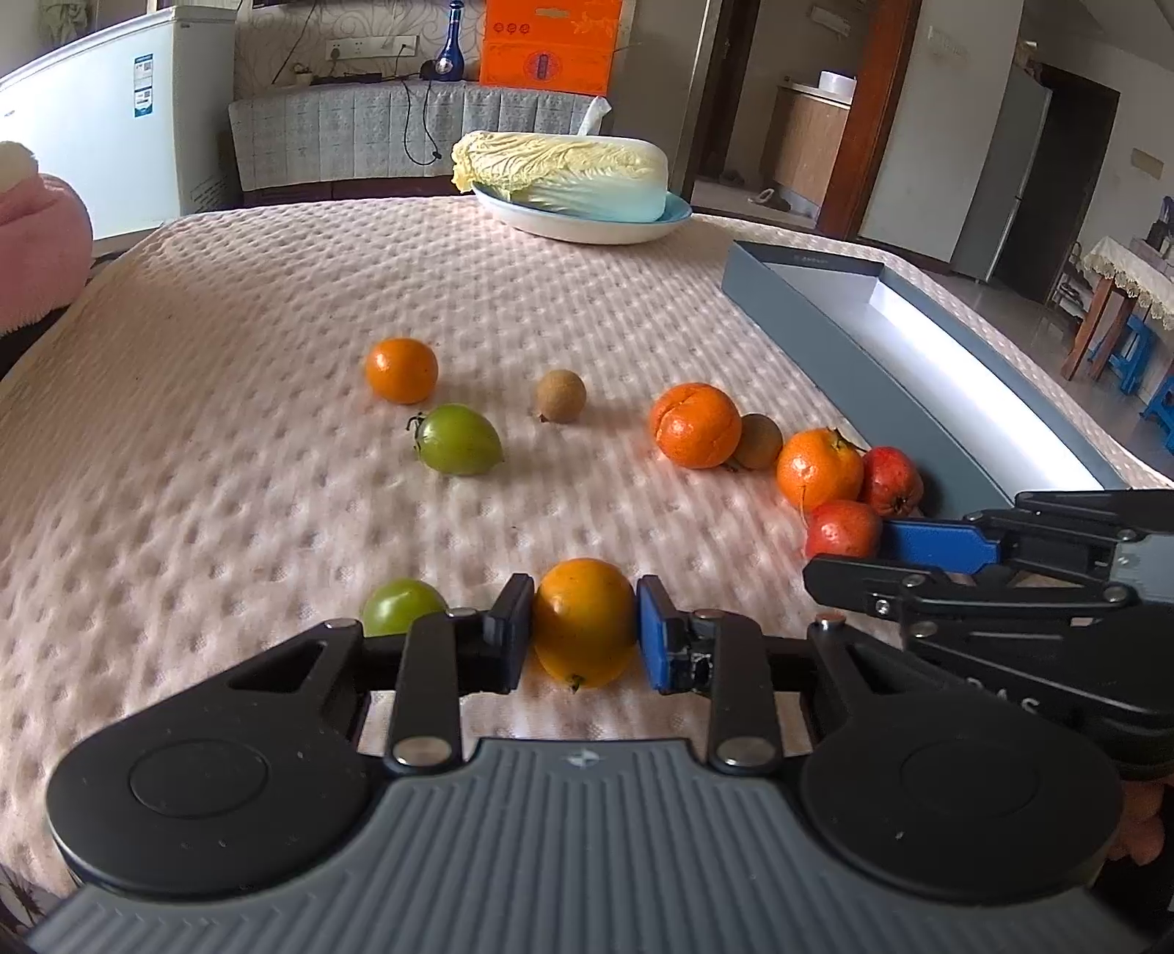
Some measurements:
the cabbage at column 588, row 177 is the destination; in depth from the camera, the green fruit at column 458, row 442 goes farther
If the green fruit at column 458, row 442 were picked up and set down at the orange at column 695, row 422, it would have traveled across the image to the right.
toward the plate at column 556, row 227, the camera-relative depth direction for the green fruit at column 458, row 442: farther
toward the orange at column 695, row 422, the camera-relative depth direction for the plate at column 556, row 227: closer
